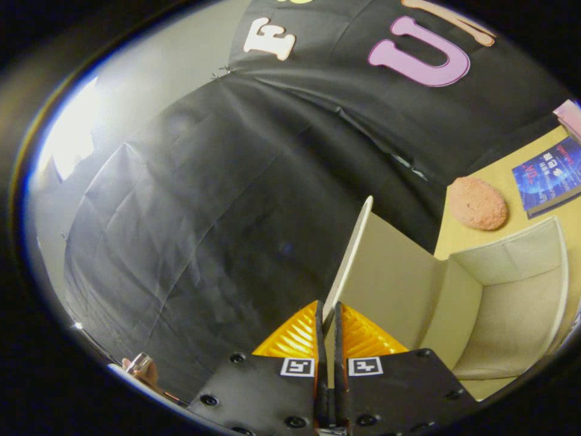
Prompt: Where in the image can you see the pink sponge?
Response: 477,203

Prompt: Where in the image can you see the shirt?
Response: I can't find the shirt in this picture.

